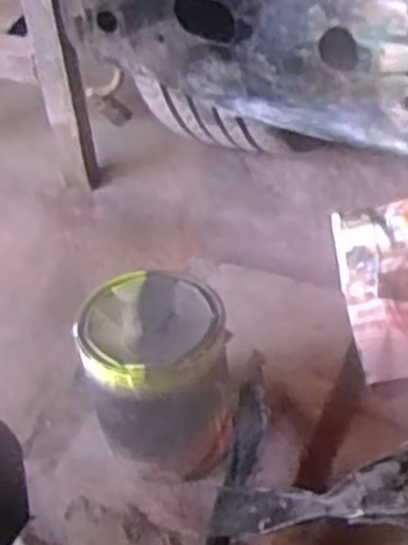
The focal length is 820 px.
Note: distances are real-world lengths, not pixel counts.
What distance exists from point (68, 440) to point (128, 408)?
0.602ft

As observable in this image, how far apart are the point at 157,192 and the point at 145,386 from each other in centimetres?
62.4

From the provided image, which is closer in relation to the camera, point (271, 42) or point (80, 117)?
point (271, 42)

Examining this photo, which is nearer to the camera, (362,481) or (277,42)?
(277,42)

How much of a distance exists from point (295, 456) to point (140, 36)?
0.616 metres

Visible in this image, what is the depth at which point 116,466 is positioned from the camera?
99.1cm

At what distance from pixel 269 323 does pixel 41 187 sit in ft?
1.672

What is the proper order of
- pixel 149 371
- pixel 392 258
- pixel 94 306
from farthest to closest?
pixel 392 258
pixel 94 306
pixel 149 371

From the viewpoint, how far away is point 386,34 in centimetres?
40.2

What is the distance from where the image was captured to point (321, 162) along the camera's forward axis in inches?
57.10

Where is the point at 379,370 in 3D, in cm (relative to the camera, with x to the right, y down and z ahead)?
(23.0, 12.8, 106.0)

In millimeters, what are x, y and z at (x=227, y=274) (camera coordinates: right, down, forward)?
(35, 5, 1244)

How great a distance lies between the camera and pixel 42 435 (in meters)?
1.057

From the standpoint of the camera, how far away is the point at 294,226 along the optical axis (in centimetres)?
134.5

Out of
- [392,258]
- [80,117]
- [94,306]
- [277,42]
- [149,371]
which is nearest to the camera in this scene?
[277,42]

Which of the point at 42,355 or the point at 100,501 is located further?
the point at 42,355

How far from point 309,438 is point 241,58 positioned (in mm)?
659

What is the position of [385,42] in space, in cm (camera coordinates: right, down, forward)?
(8.7, -10.9, 40.3)

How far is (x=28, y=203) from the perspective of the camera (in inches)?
55.24

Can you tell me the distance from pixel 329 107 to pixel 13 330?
85.5 centimetres

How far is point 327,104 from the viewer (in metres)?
0.447

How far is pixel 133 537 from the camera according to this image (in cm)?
94.8

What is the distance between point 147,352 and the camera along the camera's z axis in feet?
2.792
